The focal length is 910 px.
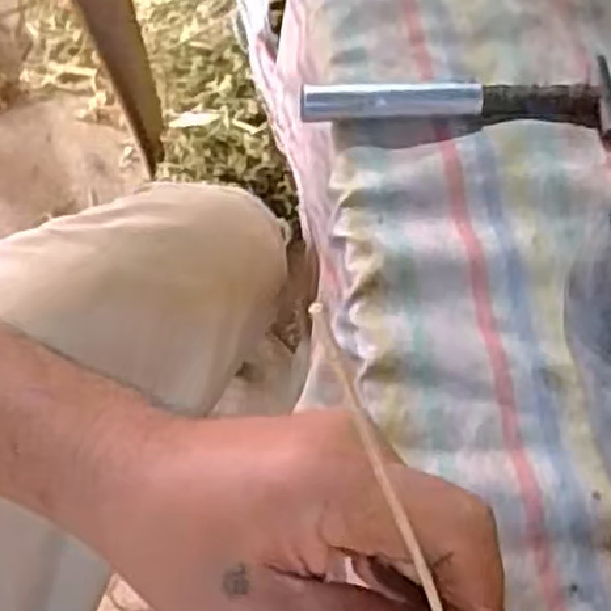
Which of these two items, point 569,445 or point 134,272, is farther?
point 134,272

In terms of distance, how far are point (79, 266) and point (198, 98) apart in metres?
0.581

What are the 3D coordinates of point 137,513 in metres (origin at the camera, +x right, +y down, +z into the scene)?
(-0.050, 0.061, 0.261)

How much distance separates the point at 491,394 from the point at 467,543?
0.186m

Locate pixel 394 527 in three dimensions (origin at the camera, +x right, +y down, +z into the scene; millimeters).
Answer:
(23, 58, 231)

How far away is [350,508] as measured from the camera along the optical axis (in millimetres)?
232

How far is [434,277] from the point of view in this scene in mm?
432

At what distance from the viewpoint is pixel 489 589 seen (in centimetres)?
23.5

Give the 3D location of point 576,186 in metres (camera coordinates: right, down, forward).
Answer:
(0.134, -0.058, 0.459)

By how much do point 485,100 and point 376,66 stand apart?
0.061 metres

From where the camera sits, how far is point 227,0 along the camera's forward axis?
102.3 centimetres

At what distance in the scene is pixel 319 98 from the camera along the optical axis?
46.5cm

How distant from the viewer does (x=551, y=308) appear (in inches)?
17.22

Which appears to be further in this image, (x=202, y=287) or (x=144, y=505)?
(x=202, y=287)

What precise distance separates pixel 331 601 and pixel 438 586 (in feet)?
0.110

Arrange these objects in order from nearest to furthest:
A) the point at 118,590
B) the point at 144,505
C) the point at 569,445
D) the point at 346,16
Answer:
the point at 144,505 → the point at 569,445 → the point at 346,16 → the point at 118,590

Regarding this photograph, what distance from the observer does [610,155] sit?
467 millimetres

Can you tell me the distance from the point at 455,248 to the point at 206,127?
63.2cm

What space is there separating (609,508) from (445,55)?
0.251m

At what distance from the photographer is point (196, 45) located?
1.036 meters

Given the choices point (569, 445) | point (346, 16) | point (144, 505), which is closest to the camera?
point (144, 505)

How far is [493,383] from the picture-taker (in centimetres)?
41.5
